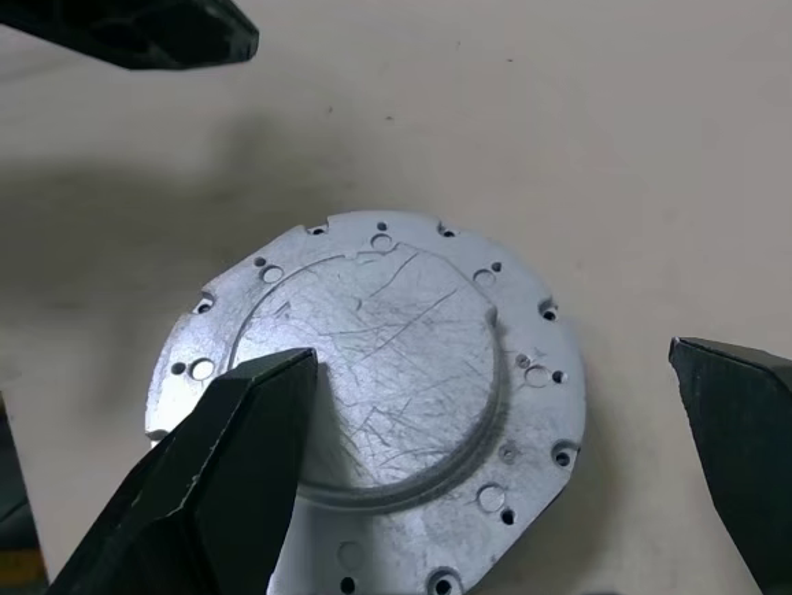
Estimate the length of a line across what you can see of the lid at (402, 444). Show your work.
True size ≈ 8.0 cm
Edges: (267, 244), (489, 572)
Apparent size = √((489 - 267)² + (572 - 244)²) = 396 px
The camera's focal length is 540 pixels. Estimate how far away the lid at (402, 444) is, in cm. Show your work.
Distance from the camera = focal length · true size / apparent size = 540 · 8.0 / 396 = 10.9 cm
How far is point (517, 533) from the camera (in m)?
0.09
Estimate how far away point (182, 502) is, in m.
0.06
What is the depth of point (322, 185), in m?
0.19
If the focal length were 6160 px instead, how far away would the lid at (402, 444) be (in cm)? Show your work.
Distance from the camera = focal length · true size / apparent size = 6160 · 8.0 / 396 = 124.4 cm
